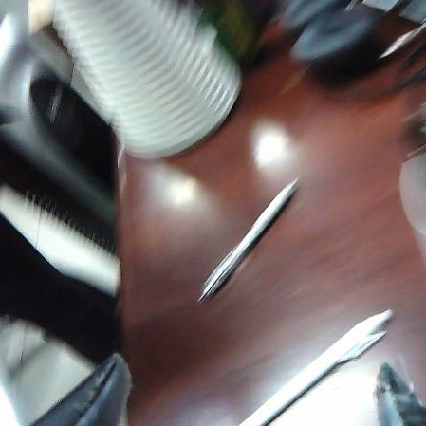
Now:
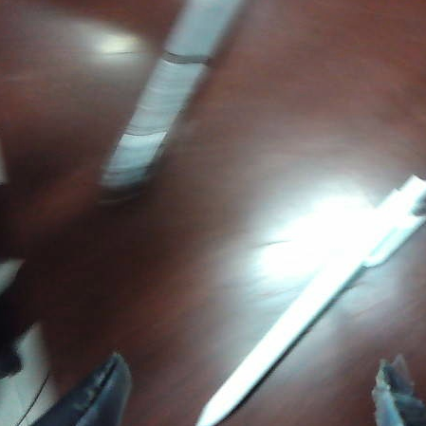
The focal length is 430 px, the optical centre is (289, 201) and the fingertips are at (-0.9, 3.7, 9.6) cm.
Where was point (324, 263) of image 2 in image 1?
[317, 355]
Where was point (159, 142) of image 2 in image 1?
[235, 265]
